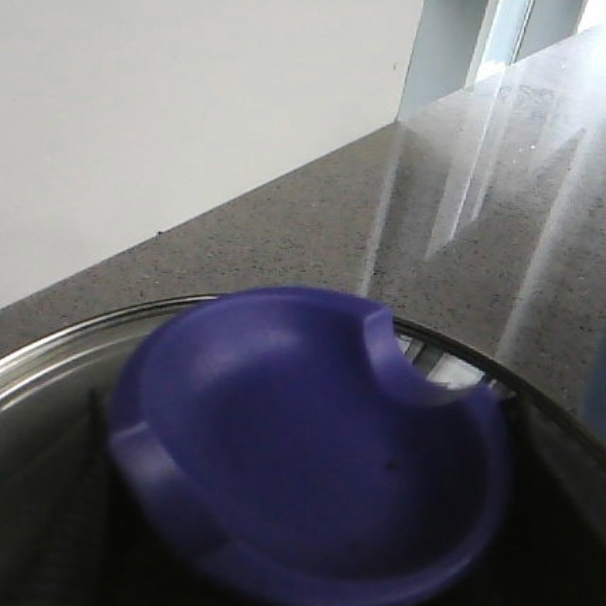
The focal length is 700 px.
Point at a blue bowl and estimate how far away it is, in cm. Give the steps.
Position in the image: (322, 479)
Endpoints: (156, 330), (462, 574)
Span in pixels = √((462 - 156)² + (574 - 330)²) = 391 px
True span ≈ 5.4 cm
Distance = focal length × true span / span in pixels = 700 × 5.4 / 391 = 9.7 cm
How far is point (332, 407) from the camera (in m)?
0.105
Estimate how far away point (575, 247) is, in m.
0.574
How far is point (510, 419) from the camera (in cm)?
9.6
